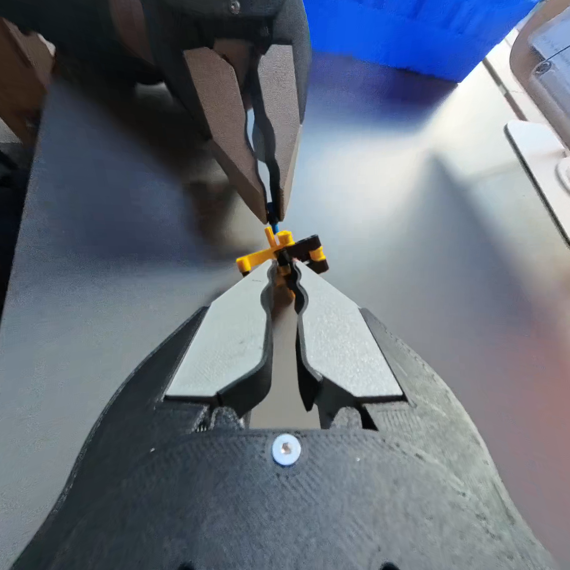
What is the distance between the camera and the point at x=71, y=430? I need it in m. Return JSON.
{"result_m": 0.126}

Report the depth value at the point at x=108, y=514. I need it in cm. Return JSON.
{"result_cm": 4.1}

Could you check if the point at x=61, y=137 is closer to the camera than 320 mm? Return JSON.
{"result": true}

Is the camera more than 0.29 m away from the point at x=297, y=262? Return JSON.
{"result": false}

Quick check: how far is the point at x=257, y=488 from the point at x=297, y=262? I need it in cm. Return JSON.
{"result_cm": 10.0}

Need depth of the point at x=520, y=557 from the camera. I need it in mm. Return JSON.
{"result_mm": 39}

